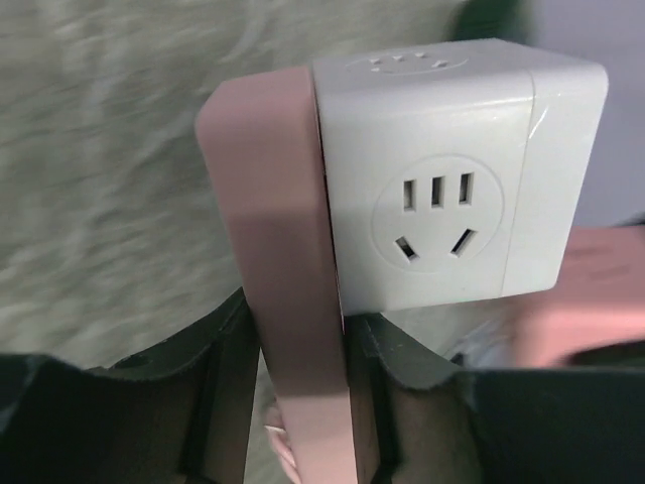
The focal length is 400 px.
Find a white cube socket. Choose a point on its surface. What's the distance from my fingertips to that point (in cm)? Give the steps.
Where the fingertips would meet: pixel (305, 291), depth: about 14.9 cm
White cube socket: pixel (458, 143), depth: about 8.8 cm
Forward = object depth - fingertip depth = 8.8 - 14.9 = -6.1 cm
Right of the fingertips: about 3.7 cm
Down from the fingertips: about -4.0 cm
Straight-line distance = sqrt(forward^2 + right^2 + down^2) = sqrt((-6.1)^2 + 3.7^2 + (-4.0)^2) = 8.2 cm
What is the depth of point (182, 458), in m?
0.067
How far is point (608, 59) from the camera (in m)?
0.451
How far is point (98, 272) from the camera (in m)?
0.208
